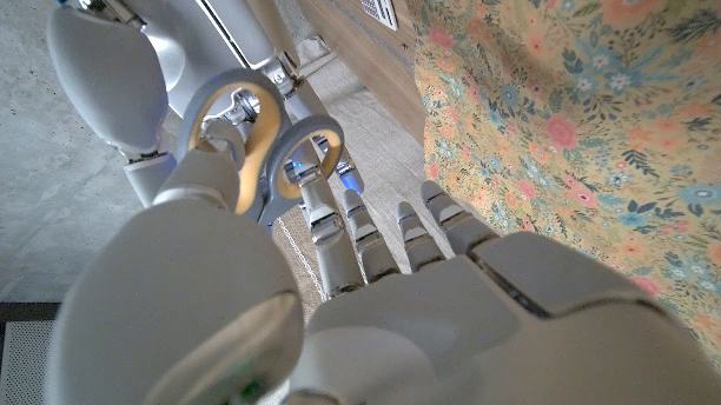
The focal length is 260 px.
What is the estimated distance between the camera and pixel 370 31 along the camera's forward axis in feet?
1.562

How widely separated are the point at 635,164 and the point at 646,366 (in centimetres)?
17.6

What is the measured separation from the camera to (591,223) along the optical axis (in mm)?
219

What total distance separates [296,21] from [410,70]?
66.4 centimetres

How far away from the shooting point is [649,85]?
5.08 inches

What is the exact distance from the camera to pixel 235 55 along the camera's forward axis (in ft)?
0.501

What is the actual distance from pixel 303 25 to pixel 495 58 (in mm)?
905

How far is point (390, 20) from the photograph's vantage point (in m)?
0.368

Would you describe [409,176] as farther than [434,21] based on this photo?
Yes

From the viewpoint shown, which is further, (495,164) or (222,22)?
(495,164)

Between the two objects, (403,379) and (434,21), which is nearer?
(403,379)

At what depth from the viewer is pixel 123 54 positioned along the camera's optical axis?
0.410 feet

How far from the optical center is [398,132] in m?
0.711

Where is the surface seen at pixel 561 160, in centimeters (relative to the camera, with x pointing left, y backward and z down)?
(-14.6, -19.7, -2.8)

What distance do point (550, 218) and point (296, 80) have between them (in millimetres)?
276

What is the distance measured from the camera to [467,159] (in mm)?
375

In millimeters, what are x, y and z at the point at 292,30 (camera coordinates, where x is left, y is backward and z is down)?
(236, -909, -546)
